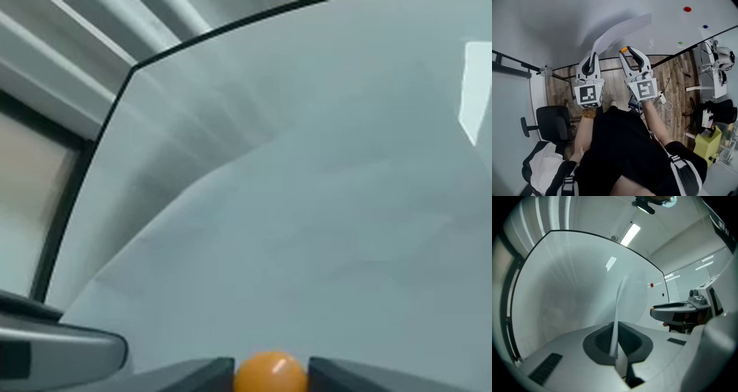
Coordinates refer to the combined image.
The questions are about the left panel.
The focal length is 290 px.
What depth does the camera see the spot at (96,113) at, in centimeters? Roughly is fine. ~114 centimeters
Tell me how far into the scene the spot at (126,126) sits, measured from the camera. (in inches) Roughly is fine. ~22 inches
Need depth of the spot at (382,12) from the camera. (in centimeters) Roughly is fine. ~31 centimeters
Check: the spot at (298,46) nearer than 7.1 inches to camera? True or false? false
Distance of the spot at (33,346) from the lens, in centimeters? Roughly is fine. ~11 centimeters
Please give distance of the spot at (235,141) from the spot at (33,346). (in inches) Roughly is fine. ~11 inches
